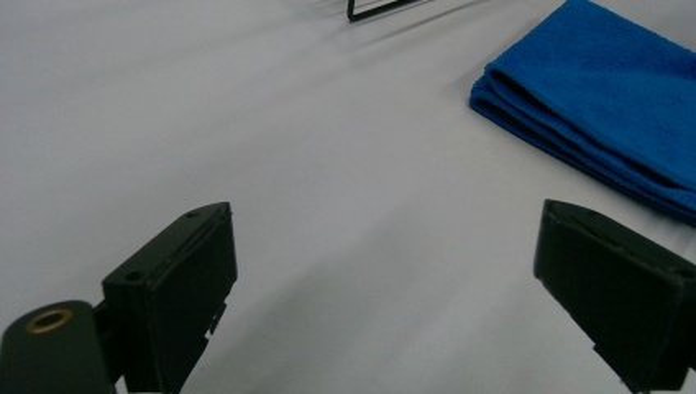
camera range to the folded cloth located at (599,99) (inches): 8.5
the spot at pixel (69,306) observed depth (inches): 2.5
camera range to the spot at pixel (609,17) (inches): 10.3
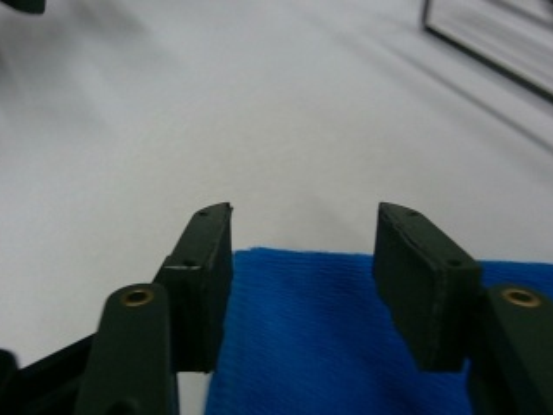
camera range to the blue cloth located at (311,346) (inches): 5.4
the rack located at (529,59) observed depth (inches): 8.0
camera range to the spot at pixel (123,140) (inches): 8.2
